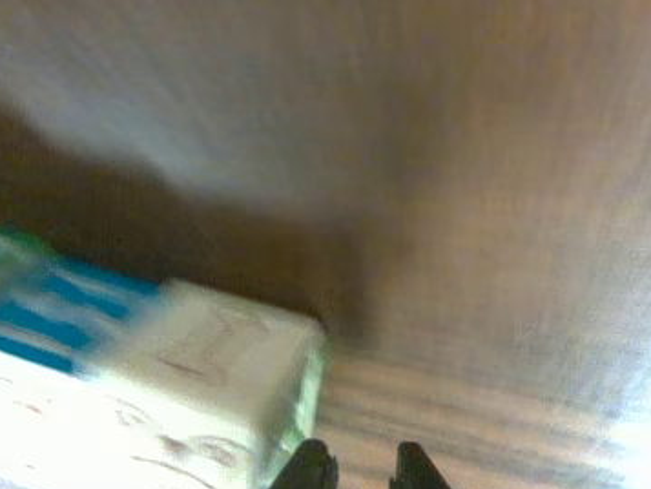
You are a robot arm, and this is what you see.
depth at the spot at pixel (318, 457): 0.085 metres.
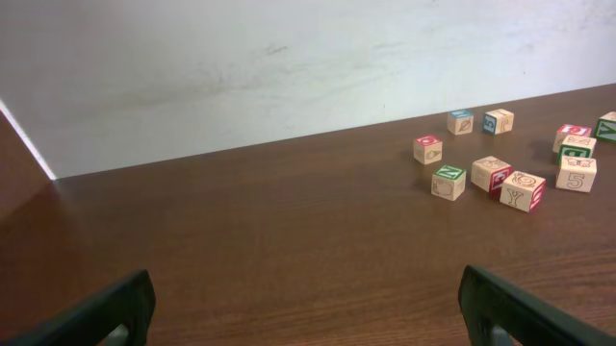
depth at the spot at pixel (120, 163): 0.659 metres.
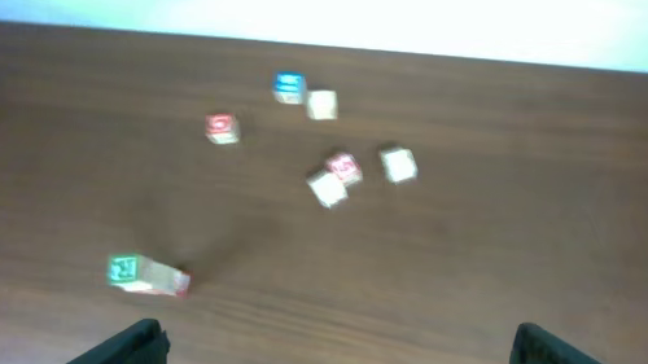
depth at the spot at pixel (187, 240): 0.574 metres.
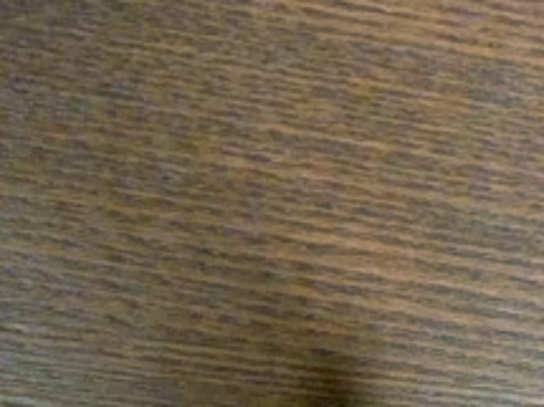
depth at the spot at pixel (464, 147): 0.113 metres.
